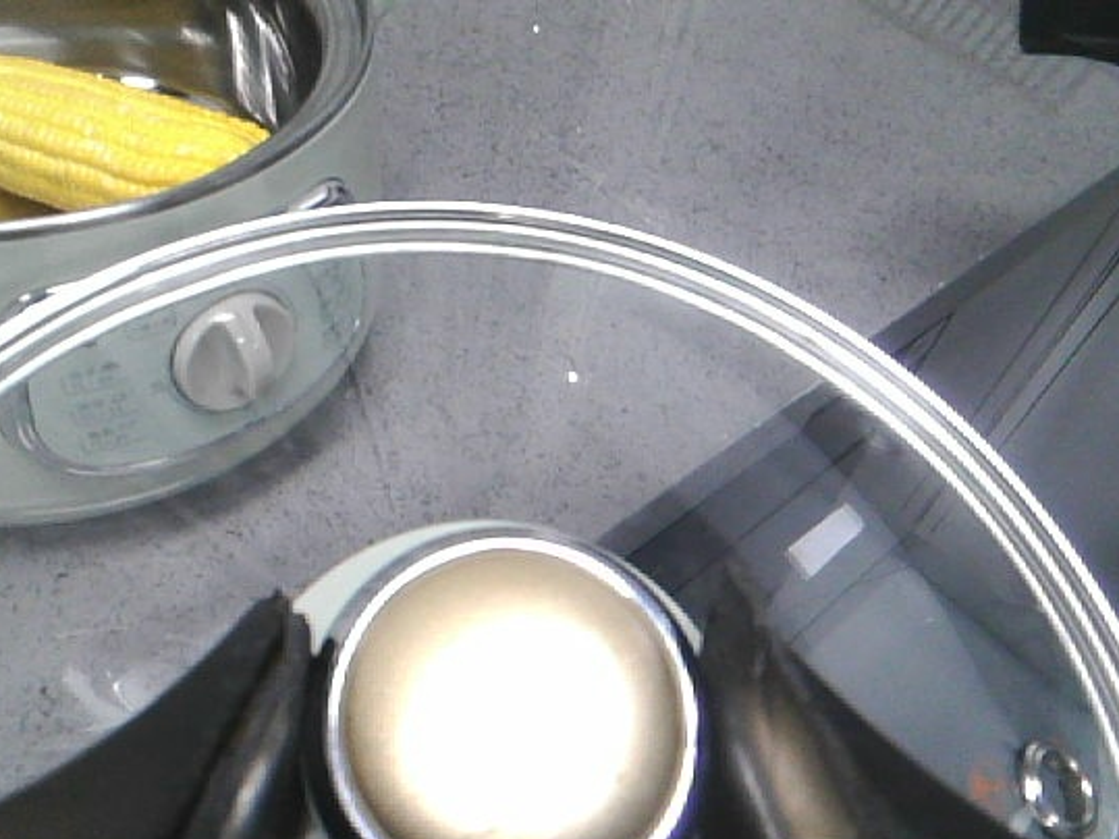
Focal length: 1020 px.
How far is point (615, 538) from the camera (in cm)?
39.7
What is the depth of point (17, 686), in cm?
31.9
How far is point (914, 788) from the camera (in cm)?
8.2
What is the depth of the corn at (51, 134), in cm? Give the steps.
True size ≈ 5.0 cm
Edges: (33, 201), (70, 69)
Apparent size = √((70 - 33)² + (201 - 69)²) = 137 px
Depth = focal length · true size / apparent size = 1020 · 5.0 / 137 = 37.2 cm
